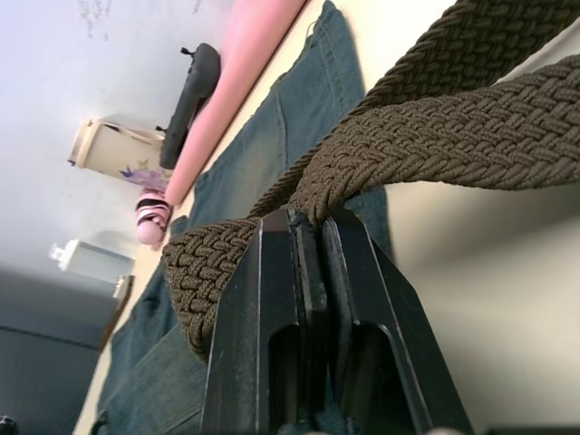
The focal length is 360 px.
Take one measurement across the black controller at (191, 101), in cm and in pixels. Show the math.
Physical size ≈ 16.4 cm
Edge pixels: (183, 146), (204, 43)
Size in pixels = sqrt((204 - 183)^2 + (146 - 43)^2) = 105 px
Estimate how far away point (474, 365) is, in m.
0.09
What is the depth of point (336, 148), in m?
0.09
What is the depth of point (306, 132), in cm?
25.1
